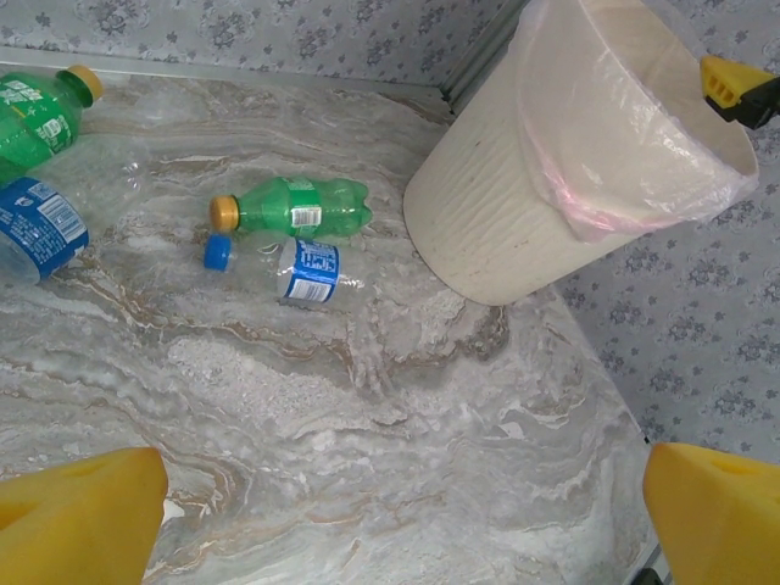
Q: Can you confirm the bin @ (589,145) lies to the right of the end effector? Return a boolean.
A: true
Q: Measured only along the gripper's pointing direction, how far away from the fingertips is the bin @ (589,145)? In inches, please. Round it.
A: Around 14 in to go.
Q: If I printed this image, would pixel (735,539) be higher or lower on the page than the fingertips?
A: Pixel (735,539) is lower in the image.
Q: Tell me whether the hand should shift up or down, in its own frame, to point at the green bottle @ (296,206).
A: Go down.
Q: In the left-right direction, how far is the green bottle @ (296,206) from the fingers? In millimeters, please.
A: Roughly 98 mm to the left.
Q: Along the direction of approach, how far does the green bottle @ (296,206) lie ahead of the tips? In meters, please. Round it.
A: About 0.37 m along the axis.
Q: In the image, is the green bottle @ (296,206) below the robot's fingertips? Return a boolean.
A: False.
